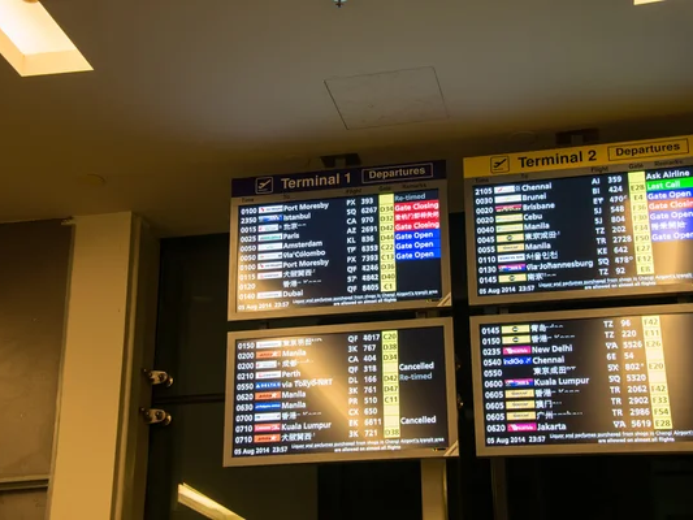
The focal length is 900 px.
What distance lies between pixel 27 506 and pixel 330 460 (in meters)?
1.43

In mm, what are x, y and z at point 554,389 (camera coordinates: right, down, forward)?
(725, 451, 3143)

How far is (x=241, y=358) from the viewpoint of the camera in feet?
11.2

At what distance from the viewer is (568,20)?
9.55ft

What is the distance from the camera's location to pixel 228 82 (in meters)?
3.23

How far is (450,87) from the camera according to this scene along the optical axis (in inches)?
128

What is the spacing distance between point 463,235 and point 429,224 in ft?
2.22

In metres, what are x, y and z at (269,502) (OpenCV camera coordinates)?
(-0.33, 1.04, 3.87)

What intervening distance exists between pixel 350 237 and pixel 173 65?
3.06ft

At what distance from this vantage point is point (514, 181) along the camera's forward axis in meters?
3.42

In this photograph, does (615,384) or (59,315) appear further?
(59,315)

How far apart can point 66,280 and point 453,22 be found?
85.3 inches

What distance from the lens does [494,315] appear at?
3.29m

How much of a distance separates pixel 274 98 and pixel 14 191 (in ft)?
4.55

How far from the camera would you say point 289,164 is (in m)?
3.79

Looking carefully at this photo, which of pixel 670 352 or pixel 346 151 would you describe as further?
pixel 346 151

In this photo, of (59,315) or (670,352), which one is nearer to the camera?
(670,352)

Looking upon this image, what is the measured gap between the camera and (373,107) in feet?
11.0

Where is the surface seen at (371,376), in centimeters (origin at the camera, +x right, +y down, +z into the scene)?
(9, 43, 330)

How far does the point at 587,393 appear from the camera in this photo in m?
3.11

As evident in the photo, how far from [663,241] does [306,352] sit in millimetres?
1360
